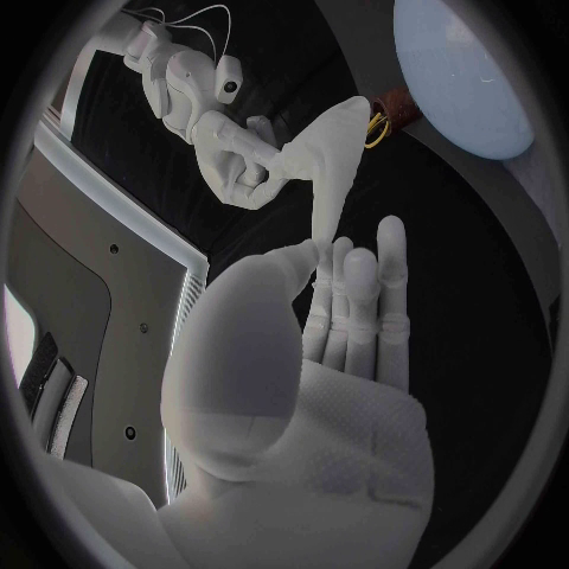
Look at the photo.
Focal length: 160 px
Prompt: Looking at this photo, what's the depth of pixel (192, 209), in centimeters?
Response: About 115.2 centimeters.

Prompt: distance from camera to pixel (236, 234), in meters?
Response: About 1.271 meters.

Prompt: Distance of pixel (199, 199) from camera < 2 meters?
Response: Yes.

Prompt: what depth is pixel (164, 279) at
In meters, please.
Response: About 1.080 meters.

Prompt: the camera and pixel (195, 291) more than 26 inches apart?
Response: Yes.

